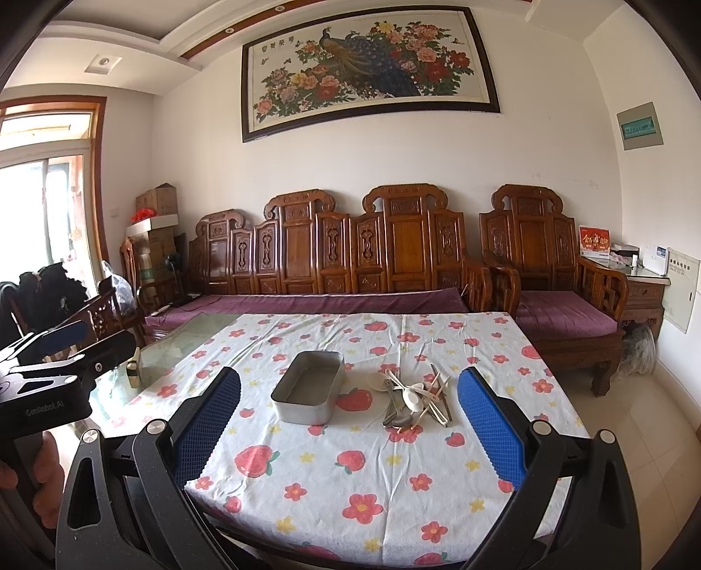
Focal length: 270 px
In this picture, how far from the camera is pixel (349, 480) (millimetres)? 357 mm
Can you estimate how far pixel (325, 438) is from pixel (488, 418) (millimetres)? 439 mm
How far back from the lens is pixel (339, 176) (millimetres)? 1632 mm
how much deeper in the frame is pixel (544, 297) than pixel (520, 372)
(in millimetres) 651 mm
What's the distance to pixel (137, 305) from the camera position (millimetres)? 1571 mm
How far is pixel (325, 438) from where the picture was taken (millimetres)? 455 mm
Pixel (488, 418) — depth (millimetres)? 87 mm
